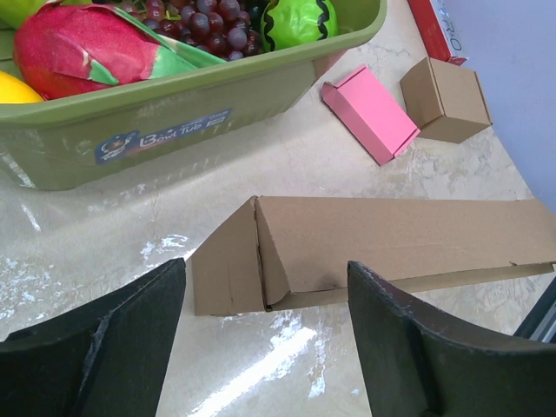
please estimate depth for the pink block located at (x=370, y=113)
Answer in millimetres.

467

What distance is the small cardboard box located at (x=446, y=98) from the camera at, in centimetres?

49.2

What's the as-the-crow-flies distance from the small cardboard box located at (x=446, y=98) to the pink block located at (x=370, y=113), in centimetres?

12.4

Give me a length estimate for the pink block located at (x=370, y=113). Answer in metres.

0.127

